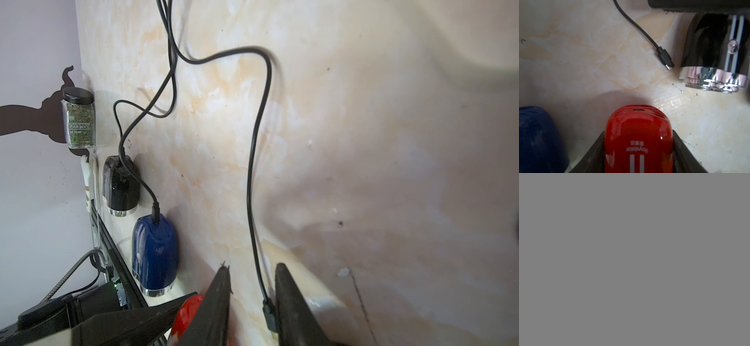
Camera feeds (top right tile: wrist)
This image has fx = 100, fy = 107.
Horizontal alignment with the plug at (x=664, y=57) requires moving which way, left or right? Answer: Right.
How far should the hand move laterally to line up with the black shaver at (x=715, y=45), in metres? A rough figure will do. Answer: 0.06 metres to the right.
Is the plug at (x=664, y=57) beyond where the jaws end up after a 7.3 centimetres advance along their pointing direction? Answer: No.
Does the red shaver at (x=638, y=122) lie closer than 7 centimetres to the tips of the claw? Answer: Yes.
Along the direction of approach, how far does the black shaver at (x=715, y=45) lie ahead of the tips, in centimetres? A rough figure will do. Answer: Approximately 2 centimetres.
